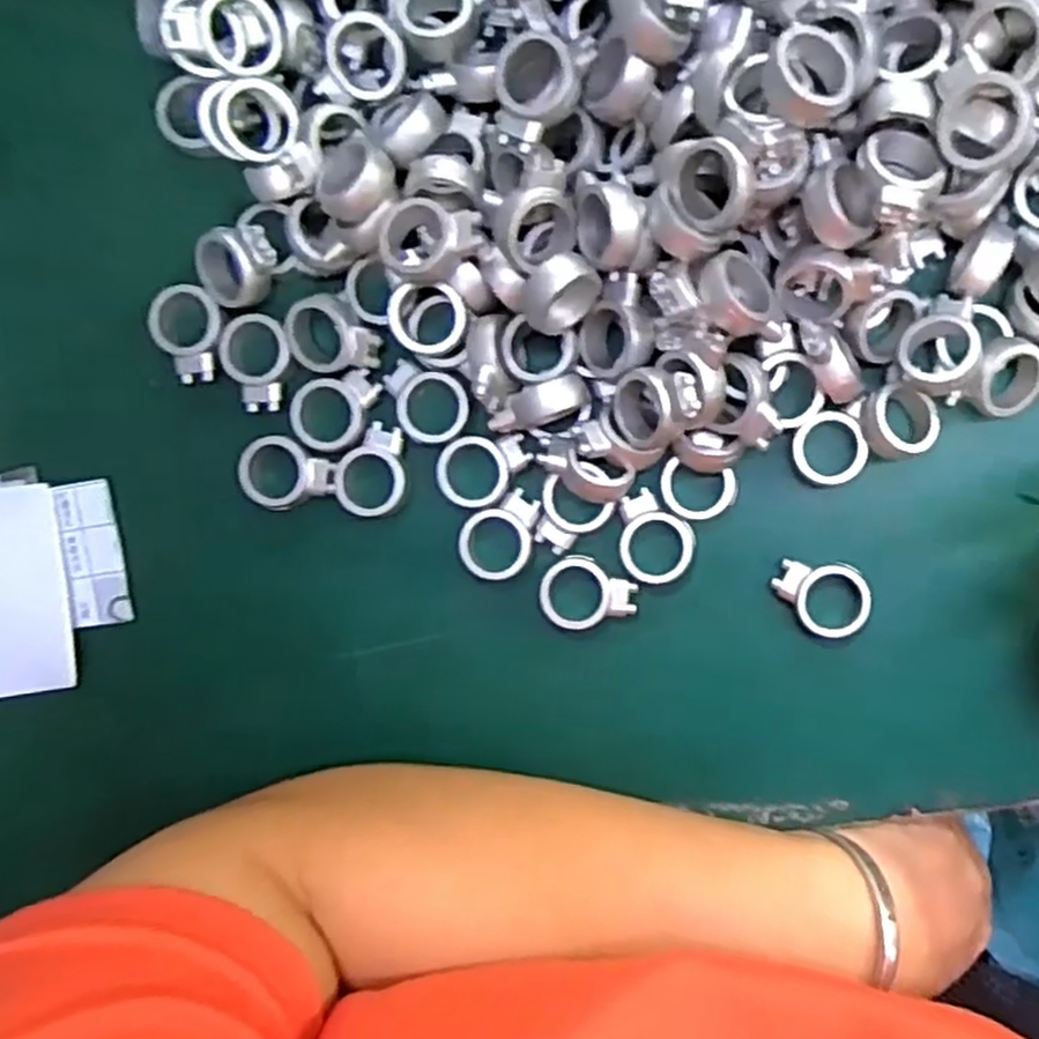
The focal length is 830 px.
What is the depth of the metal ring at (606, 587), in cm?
30.0
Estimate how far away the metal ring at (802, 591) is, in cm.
29.7
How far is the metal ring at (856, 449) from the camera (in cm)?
29.2
